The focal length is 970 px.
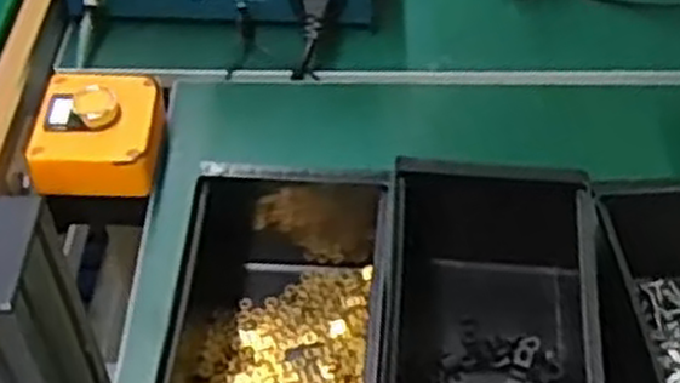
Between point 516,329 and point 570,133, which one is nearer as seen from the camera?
point 516,329

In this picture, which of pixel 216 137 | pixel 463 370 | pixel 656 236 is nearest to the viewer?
pixel 463 370

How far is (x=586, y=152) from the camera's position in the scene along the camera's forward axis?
0.648 meters

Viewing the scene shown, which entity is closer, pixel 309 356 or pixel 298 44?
pixel 309 356

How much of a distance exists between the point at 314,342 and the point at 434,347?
6.5 cm

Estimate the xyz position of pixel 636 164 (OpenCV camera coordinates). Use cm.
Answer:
(19.7, -1.8, 64.0)

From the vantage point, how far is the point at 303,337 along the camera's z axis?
1.768 feet

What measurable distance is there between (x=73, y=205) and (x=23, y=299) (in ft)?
0.293

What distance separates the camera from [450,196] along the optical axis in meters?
0.595

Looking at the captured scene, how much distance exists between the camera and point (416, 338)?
0.537m

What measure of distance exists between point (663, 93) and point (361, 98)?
0.208 m

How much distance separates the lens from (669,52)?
0.696 meters

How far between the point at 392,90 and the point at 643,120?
0.566 ft

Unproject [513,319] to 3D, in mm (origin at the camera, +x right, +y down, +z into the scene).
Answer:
(97, 71, 546)

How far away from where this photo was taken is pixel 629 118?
65.8 centimetres

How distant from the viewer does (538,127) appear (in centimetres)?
65.8

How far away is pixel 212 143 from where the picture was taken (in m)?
0.648

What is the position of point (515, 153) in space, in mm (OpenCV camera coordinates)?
(117, -26, 646)

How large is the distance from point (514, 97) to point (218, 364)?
11.21 inches

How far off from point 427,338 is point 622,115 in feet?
0.759

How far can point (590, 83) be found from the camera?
26.58 inches

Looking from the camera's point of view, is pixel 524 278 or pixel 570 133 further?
pixel 570 133

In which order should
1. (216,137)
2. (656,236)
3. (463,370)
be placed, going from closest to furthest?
1. (463,370)
2. (656,236)
3. (216,137)
